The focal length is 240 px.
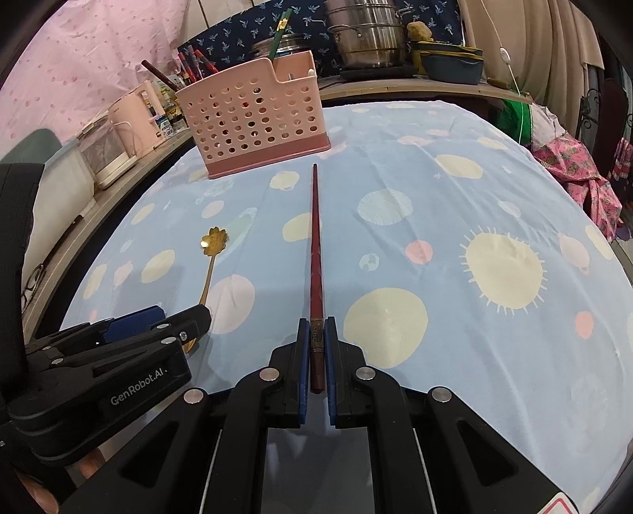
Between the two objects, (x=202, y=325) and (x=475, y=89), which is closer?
(x=202, y=325)

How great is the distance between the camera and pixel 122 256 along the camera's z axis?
0.831ft

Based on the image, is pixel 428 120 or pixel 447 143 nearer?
pixel 447 143

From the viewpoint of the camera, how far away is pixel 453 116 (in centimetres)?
34.7

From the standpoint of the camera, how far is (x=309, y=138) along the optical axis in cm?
29.4

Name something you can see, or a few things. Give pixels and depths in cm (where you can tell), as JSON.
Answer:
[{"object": "pink cloth", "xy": [573, 169]}, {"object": "pink perforated utensil basket", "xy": [253, 118], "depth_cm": 26.4}, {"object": "blue dish", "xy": [451, 59]}]

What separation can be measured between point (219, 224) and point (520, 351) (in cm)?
27.0

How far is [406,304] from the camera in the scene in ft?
0.440

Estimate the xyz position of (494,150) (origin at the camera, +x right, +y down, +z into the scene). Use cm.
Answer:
(23.4, -15.3, 23.6)

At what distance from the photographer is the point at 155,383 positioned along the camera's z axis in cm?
7.5

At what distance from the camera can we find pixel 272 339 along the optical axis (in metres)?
0.138

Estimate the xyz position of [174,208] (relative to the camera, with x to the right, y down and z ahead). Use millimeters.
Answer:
(-201, -80, 294)

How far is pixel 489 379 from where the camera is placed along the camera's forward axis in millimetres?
93

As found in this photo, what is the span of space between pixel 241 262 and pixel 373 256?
0.101m

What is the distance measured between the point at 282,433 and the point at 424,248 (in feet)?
0.467

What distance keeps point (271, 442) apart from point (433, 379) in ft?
0.284

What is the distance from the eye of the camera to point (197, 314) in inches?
5.56

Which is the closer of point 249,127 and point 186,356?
point 186,356
